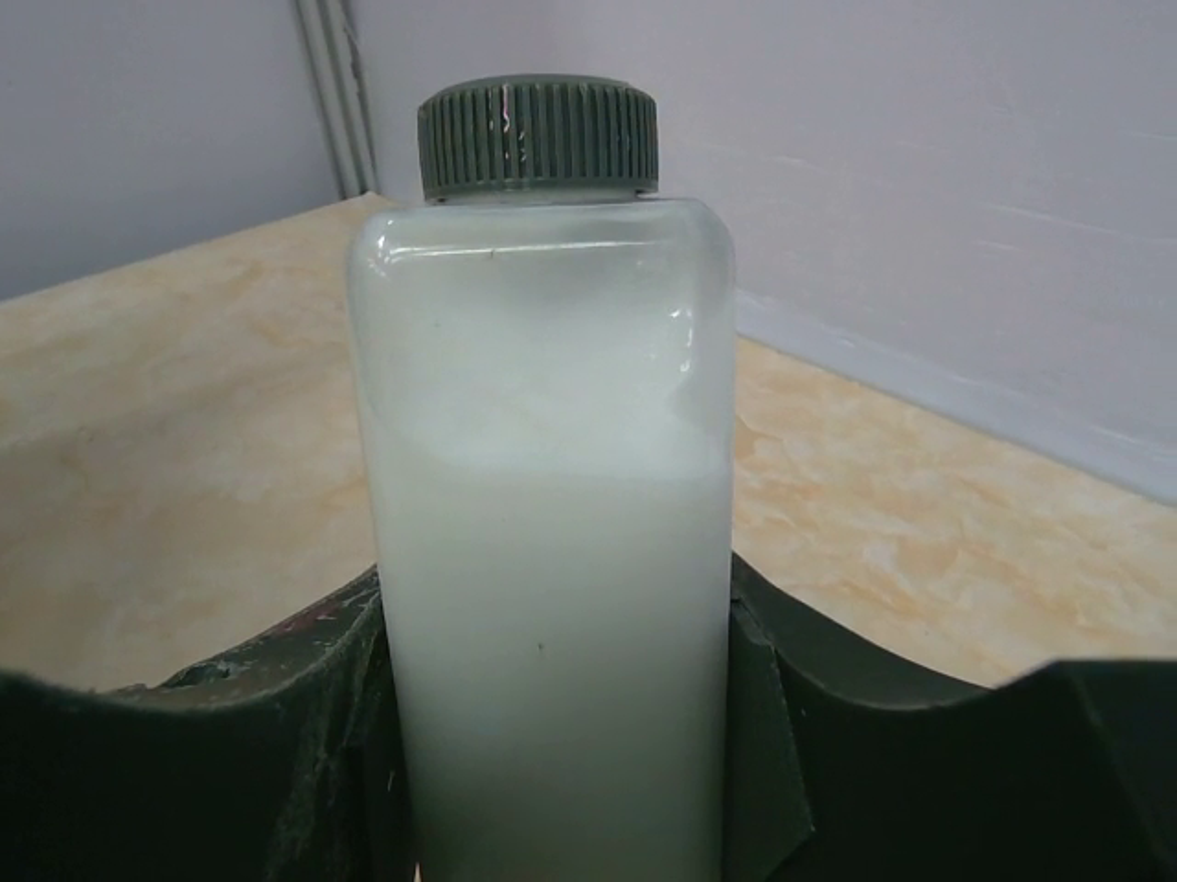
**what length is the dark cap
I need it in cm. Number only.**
3.3

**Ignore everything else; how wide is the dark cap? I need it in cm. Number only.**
1.4

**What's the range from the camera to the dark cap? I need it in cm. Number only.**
9.2

